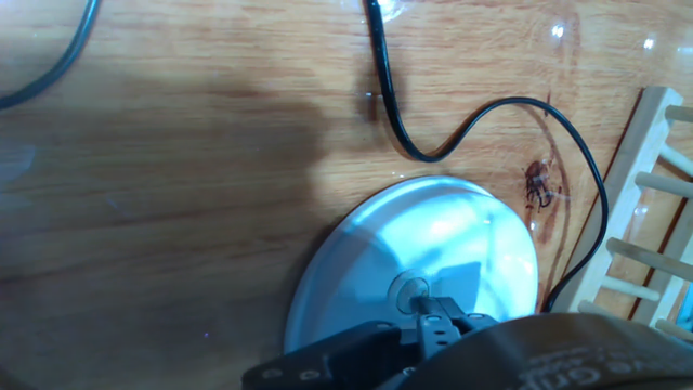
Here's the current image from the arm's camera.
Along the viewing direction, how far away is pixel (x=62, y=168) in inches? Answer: Looks like 6.1 inches.
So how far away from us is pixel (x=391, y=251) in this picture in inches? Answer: Around 8.1 inches.
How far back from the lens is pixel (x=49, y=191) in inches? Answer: Somewhere near 6.1 inches.
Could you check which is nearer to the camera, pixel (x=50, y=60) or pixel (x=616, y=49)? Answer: Pixel (x=50, y=60), I think.
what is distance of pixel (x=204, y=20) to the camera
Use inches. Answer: 6.5 inches from the camera.
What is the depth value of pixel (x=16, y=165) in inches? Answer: Around 5.9 inches.
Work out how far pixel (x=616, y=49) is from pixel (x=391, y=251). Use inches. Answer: It's about 7.5 inches.
